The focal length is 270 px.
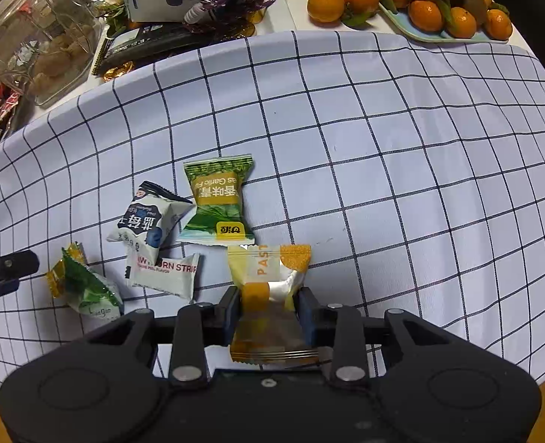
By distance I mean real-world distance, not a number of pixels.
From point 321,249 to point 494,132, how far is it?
8.30 inches

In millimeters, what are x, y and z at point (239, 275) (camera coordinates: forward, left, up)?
(144, 17, -28)

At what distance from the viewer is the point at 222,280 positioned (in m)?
0.200

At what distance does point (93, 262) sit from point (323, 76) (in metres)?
0.267

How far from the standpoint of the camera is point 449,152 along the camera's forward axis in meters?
0.199

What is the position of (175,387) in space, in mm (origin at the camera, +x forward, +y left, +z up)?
(50, 21, -36)

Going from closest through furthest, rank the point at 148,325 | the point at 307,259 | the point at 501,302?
the point at 148,325
the point at 307,259
the point at 501,302

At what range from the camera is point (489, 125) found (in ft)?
0.655

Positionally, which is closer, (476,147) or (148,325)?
(148,325)

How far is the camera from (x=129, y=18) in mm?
215

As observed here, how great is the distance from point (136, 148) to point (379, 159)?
211 millimetres

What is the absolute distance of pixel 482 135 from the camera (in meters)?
0.199

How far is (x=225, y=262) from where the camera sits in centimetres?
20.3

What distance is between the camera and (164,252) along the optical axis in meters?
0.207

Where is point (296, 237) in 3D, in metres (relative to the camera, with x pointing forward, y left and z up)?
(0.201, -0.017, -0.012)

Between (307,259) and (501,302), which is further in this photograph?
(501,302)

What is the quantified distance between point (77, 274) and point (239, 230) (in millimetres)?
135

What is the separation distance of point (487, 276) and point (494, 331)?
0.050 meters

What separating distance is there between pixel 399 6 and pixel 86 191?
38.8 centimetres

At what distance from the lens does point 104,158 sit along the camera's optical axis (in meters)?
0.231

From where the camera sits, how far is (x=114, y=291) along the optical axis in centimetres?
18.3

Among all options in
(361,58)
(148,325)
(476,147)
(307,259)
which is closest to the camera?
(148,325)

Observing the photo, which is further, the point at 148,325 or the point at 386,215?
the point at 386,215
